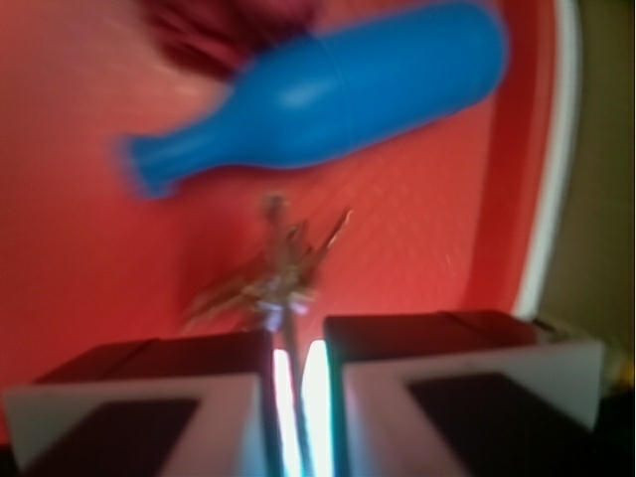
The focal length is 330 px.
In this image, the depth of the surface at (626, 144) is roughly 132mm.
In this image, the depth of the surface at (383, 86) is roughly 85mm.
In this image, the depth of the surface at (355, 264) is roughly 131mm.
